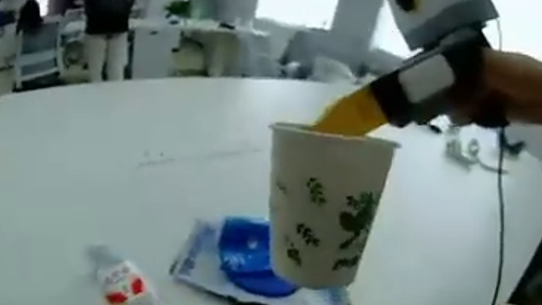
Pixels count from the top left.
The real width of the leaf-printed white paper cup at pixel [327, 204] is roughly 5.4 centimetres.
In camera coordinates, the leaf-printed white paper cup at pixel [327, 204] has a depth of 14.6 centimetres.
